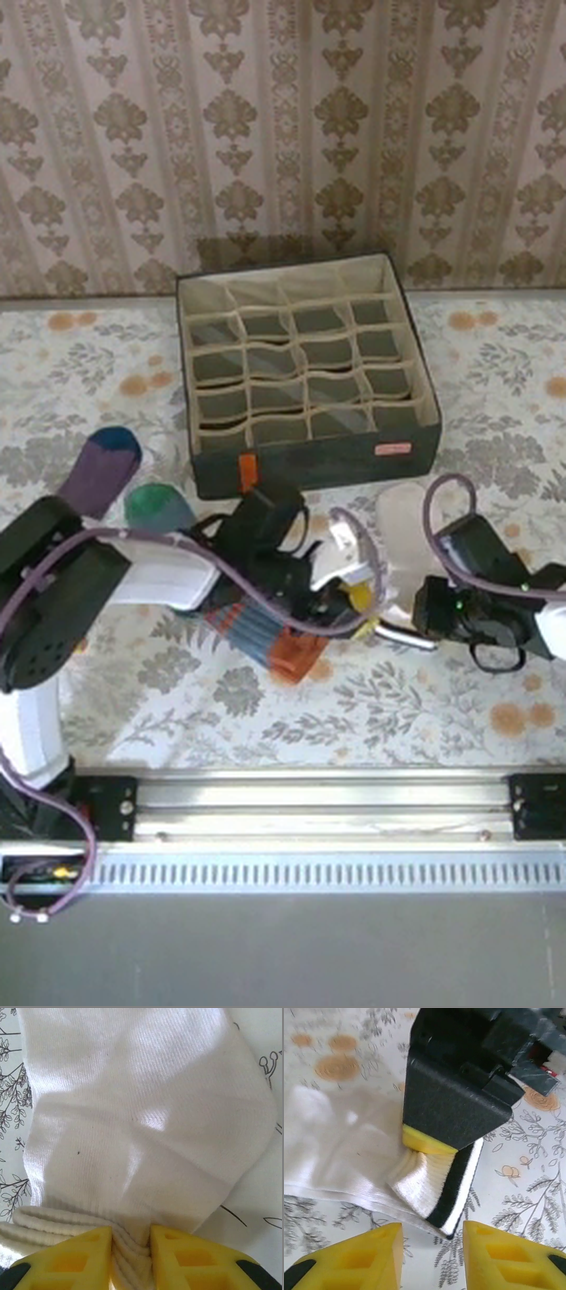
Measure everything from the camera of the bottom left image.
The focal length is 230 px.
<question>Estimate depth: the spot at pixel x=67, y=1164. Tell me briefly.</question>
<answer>Depth: 9.6 centimetres.</answer>
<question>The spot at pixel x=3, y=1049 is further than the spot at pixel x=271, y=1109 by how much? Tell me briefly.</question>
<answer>My estimate is 3.2 centimetres.</answer>
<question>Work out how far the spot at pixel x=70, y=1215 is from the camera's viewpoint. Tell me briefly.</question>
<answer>Depth: 9.3 centimetres.</answer>
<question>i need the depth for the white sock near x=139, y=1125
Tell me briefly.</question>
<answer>8.8 centimetres, roughly.</answer>
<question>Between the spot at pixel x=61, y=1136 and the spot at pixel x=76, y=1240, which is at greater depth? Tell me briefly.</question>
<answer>Farther: the spot at pixel x=61, y=1136</answer>
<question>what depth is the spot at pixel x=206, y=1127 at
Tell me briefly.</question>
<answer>8.2 centimetres.</answer>
